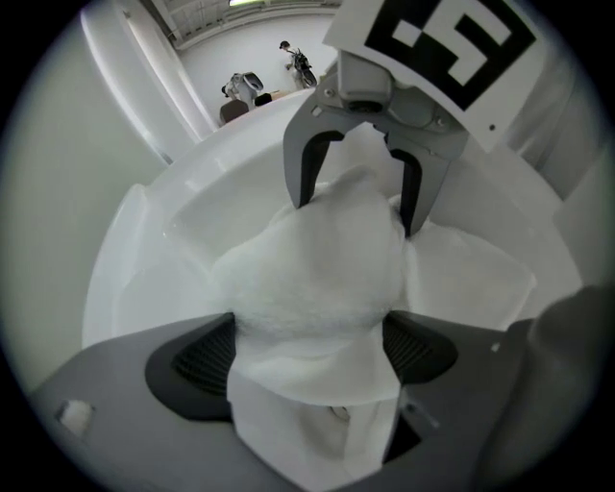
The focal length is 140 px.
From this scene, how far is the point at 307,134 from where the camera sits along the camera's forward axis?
0.279 feet

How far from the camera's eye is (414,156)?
7.1cm

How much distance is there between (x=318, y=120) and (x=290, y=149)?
0.102 feet

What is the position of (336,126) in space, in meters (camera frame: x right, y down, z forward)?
(0.018, -0.075, 0.075)

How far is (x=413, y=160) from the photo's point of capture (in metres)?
0.08

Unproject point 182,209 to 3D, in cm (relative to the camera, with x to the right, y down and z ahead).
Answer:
(-17.1, -4.7, 15.5)

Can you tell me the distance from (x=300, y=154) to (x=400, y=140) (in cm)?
7.0

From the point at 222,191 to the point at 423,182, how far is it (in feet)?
0.68

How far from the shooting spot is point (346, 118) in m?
0.07

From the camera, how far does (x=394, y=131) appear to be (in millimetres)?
67

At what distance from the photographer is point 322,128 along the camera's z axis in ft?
0.26

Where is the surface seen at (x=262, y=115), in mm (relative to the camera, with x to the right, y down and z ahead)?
(-95, -266, 231)

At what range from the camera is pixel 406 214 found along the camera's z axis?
111 millimetres

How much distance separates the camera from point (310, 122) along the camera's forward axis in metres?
0.08

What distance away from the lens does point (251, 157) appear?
162 millimetres

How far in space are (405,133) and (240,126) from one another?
311 millimetres
